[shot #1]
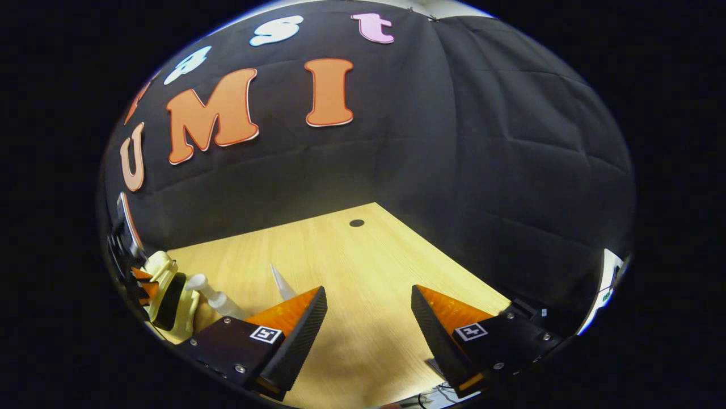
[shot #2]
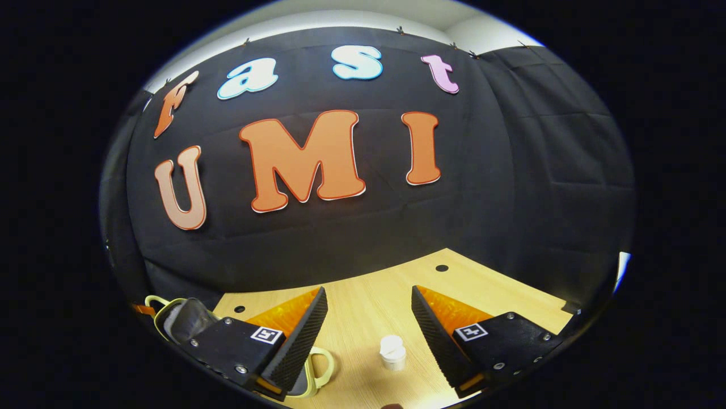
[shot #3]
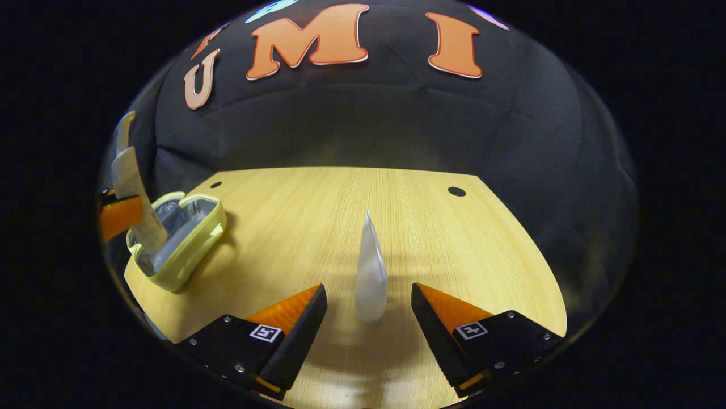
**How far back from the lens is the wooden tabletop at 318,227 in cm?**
36.9

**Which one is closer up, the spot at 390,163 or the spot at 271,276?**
spot at 271,276

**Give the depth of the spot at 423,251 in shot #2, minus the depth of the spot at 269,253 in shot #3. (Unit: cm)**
47.2

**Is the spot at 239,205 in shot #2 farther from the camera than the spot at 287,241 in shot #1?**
No

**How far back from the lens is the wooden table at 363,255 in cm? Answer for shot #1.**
47.9

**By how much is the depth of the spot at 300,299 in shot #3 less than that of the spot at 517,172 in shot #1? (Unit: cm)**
33.1

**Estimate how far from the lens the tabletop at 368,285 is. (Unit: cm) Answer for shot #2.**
64.8

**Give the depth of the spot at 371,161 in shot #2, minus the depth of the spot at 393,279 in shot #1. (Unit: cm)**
17.9

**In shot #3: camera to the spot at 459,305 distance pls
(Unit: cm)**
9.7

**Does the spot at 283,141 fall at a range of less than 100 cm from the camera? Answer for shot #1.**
Yes

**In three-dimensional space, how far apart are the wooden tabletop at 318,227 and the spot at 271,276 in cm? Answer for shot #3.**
15.3

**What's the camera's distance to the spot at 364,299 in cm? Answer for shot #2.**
56.7

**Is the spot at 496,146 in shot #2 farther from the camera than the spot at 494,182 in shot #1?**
Yes

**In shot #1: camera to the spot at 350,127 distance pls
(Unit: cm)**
58.7

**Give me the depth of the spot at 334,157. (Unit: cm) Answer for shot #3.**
57.6

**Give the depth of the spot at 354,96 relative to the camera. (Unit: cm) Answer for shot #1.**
52.1

